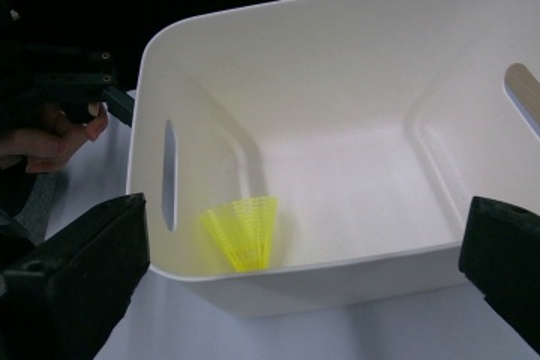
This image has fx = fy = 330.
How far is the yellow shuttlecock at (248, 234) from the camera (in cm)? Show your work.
True span ≈ 4.8 cm
Endpoints: (210, 234), (272, 234)
Span in the image = 272 − 210 = 62 px
Distance = focal length × true span ÷ span in the image = 330 × 4.8 ÷ 62 = 25.5 cm
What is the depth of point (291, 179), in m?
0.316
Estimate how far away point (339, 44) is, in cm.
26.3
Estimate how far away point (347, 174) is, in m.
0.314
